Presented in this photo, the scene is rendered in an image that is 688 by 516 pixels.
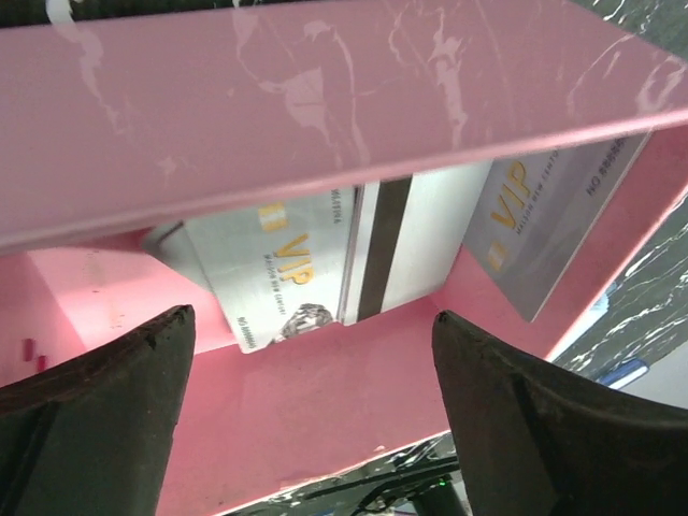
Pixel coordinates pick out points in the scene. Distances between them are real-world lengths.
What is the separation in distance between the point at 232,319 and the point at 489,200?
0.365ft

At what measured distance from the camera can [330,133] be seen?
82mm

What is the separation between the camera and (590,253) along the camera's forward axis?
0.149 meters

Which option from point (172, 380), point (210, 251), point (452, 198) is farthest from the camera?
point (452, 198)

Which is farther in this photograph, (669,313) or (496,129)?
(669,313)

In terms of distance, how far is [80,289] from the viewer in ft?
0.501

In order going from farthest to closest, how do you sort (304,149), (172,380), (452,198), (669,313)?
1. (669,313)
2. (452,198)
3. (172,380)
4. (304,149)

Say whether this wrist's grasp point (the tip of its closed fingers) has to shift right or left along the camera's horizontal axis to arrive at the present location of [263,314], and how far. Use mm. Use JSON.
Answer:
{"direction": "left", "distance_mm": 22}

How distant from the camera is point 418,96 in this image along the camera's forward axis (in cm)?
9.1

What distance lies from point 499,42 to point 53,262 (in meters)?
0.141

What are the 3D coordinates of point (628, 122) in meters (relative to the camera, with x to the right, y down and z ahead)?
(0.054, -0.026, 0.092)

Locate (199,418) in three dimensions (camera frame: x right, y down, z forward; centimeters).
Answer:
(-6.0, 6.6, 18.8)

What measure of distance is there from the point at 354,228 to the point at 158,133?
9.9cm

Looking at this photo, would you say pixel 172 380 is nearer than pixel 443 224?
Yes

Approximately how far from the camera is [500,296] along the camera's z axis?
0.197 meters

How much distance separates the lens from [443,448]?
552 mm

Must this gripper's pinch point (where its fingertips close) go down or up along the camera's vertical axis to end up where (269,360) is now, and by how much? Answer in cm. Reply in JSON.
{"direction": "down", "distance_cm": 2.7}

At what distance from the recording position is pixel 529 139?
0.086 m

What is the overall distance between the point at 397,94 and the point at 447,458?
592 mm

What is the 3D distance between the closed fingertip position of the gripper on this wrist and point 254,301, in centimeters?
4.0

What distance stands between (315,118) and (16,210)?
1.97 inches

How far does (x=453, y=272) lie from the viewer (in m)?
0.220

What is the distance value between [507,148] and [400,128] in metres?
0.019

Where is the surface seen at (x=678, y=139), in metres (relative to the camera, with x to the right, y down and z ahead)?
(0.081, -0.029, 0.116)

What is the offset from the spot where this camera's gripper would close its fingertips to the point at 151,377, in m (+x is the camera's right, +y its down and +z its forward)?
(-0.036, 0.010, -0.038)

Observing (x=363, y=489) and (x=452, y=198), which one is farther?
(x=363, y=489)

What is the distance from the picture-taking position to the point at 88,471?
80 millimetres
